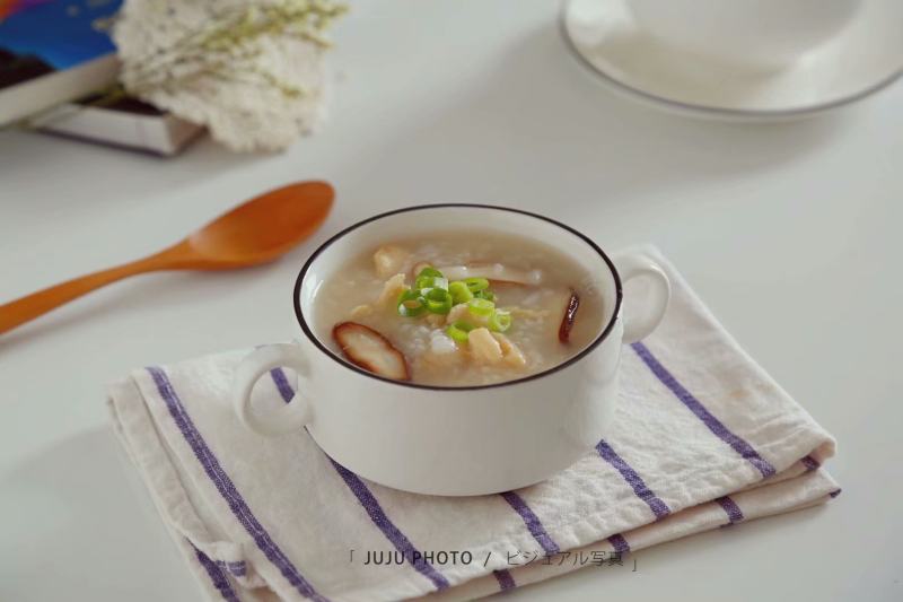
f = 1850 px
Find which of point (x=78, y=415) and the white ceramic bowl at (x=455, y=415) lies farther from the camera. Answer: Point (x=78, y=415)
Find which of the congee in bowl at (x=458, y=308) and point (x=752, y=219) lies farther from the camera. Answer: Point (x=752, y=219)
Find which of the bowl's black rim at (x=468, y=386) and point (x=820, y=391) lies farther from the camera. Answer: Point (x=820, y=391)
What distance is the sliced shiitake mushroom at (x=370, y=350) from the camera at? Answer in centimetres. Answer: 67.1cm
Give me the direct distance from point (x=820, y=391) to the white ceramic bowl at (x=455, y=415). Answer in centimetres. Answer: 19.1cm
